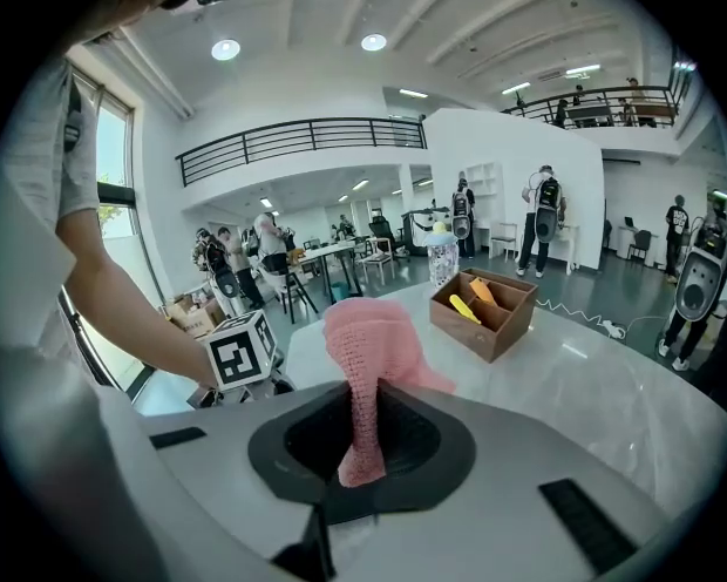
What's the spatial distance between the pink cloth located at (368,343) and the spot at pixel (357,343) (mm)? 7
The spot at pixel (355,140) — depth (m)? 3.486
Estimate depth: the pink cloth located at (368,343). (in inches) 4.1
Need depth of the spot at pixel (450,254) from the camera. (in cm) 48.5
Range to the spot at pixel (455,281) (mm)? 453
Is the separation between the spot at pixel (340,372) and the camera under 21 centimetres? no
